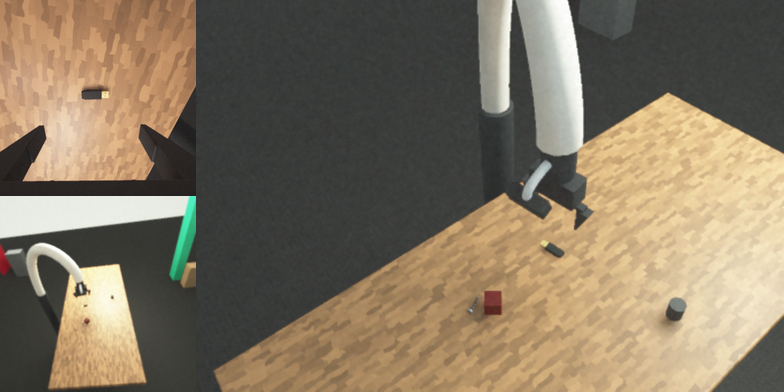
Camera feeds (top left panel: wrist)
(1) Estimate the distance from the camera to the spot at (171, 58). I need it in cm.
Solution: 19.0
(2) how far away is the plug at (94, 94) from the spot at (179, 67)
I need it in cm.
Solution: 14.6
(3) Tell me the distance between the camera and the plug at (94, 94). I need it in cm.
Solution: 19.8
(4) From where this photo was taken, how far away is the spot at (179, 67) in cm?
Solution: 19.7
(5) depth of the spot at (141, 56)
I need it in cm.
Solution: 18.6
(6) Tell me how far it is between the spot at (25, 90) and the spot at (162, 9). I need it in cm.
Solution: 24.5
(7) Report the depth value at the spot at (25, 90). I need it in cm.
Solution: 19.7
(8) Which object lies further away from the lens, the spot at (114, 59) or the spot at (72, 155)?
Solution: spot at (72, 155)
